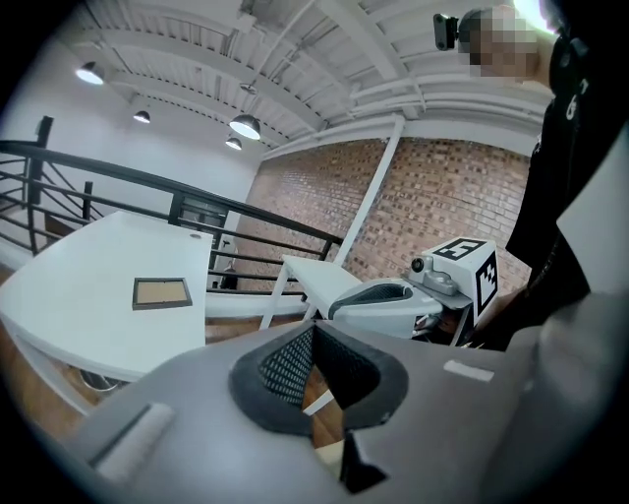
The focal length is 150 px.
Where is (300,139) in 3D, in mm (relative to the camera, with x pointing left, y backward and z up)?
(295, -2673, 2309)

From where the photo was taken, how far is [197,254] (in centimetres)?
52.8

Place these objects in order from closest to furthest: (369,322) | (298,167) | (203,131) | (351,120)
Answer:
(369,322), (351,120), (298,167), (203,131)

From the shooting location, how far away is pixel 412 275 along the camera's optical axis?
15.7 centimetres

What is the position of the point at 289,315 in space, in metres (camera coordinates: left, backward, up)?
(0.288, -1.614, -0.762)

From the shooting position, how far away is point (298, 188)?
2701 mm

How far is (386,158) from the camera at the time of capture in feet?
4.186

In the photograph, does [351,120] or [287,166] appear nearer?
[351,120]

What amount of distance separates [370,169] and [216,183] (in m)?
4.937

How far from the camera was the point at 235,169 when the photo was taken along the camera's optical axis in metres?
4.422

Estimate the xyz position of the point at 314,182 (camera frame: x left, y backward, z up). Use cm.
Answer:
(0.6, -236.9, 113.1)

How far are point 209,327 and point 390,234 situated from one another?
1803 millimetres

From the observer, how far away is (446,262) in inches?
4.70

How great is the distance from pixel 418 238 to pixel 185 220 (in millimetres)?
1769

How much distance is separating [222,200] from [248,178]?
4.908 m

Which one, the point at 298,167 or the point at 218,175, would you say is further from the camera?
the point at 218,175

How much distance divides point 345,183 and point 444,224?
128.7cm

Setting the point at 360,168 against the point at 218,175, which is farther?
the point at 218,175

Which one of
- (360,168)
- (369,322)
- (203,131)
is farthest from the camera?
(203,131)

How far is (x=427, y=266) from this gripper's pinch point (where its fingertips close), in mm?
126

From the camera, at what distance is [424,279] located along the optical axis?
0.139 meters

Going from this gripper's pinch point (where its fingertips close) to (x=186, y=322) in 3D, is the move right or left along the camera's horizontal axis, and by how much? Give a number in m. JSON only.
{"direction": "left", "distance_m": 0.302}

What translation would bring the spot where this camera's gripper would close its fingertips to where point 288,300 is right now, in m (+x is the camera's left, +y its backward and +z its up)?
(0.309, -1.543, -0.541)

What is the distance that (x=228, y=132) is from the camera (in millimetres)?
3694

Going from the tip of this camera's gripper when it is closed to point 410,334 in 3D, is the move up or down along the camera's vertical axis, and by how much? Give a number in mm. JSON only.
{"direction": "down", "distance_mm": 20}

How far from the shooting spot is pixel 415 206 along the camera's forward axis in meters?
1.168

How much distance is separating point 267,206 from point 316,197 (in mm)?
1936
